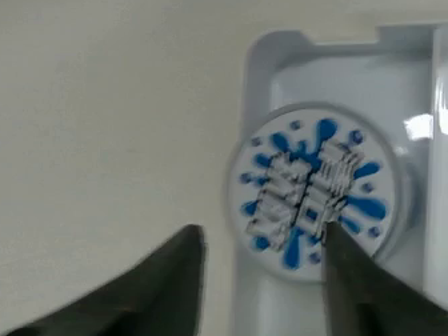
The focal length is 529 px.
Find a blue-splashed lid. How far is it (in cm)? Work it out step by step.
Pixel: (312, 187)
Edge pixels: (233, 228), (391, 148)
Apparent span = √((391 − 233)² + (228 − 148)²) = 177 px
Physical span ≈ 6.1 cm
Distance from the camera = focal length × physical span ÷ apparent span = 529 × 6.1 ÷ 177 = 18.2 cm
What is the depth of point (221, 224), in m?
0.270
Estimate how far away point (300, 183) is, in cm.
17.9
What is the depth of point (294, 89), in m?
0.257
